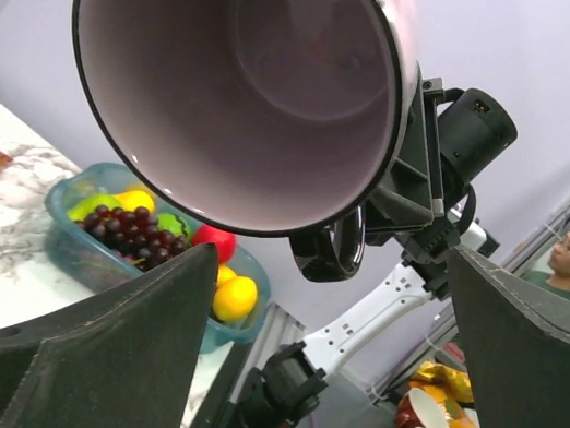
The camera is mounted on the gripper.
(1) The gripper tips — how far from the dark handle located at (325, 259) (centimeters)?
Solution: 0.3 centimetres.
